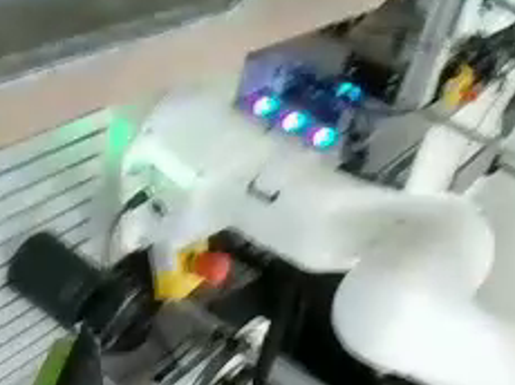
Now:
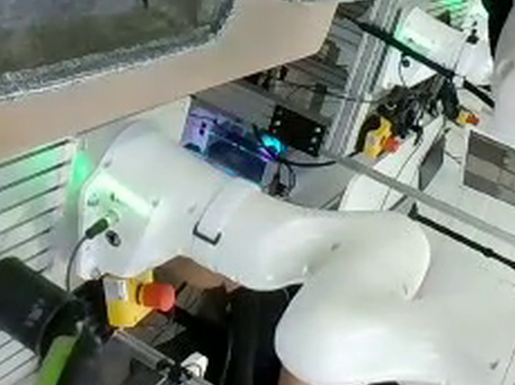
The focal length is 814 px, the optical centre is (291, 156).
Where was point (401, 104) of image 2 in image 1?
[483, 51]
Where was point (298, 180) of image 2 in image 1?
[374, 128]
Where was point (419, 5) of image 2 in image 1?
out of view
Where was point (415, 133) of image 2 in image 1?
[497, 80]
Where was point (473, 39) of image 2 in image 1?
out of view
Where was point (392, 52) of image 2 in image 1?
out of view
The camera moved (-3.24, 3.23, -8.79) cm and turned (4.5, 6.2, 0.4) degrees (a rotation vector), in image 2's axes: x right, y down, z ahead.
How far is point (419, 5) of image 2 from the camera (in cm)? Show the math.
In image 1: out of view, so can't triangulate
Estimated depth: about 207.0 cm
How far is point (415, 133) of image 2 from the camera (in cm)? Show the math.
In image 1: (497, 80)
Lens distortion: too large to triangulate
Estimated depth: about 244.7 cm
